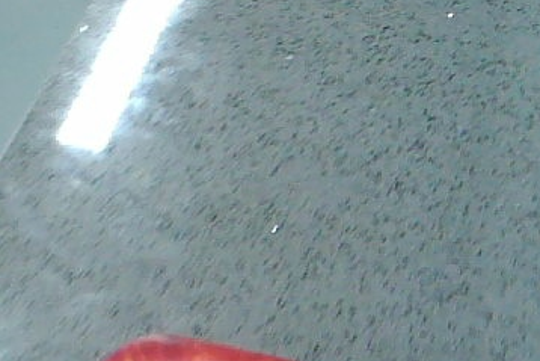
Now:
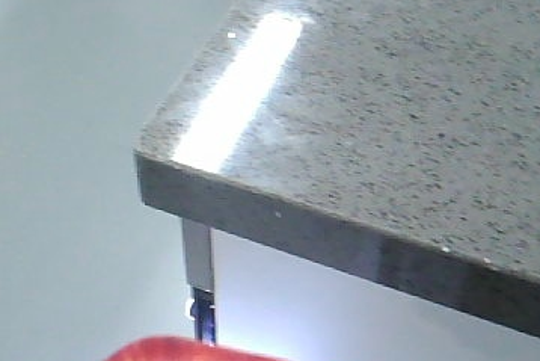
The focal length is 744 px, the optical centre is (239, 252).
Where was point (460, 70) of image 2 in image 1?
[256, 247]
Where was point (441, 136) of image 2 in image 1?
hidden
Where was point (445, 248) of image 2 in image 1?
out of view
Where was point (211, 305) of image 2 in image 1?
out of view
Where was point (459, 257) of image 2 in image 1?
out of view
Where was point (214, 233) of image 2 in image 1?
out of view
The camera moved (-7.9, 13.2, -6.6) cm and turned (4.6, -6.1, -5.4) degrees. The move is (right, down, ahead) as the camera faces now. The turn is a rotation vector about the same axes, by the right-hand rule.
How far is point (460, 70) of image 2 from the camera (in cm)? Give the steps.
Same point in image 1: (256, 247)
Lens distortion: small
Without the rotation = (256, 247) rotated by (-4.6, 6.1, 5.4) degrees = (333, 312)
Disparity in y = 312 - 70 = 242 px
Pixels from centre = 312 - 252 = 60 px
Depth = (focal length * move down - pixels from centre * move ahead) / disparity = (744 * 13.2 - 60 * (-6.6)) / 242 = (9820.8 - (-396)) / 242 = 10216.8 / 242 = 42.2 cm
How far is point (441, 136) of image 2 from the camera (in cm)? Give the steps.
Same point in image 1: hidden, so can't triangulate
Estimated depth ≈ 38.6 cm
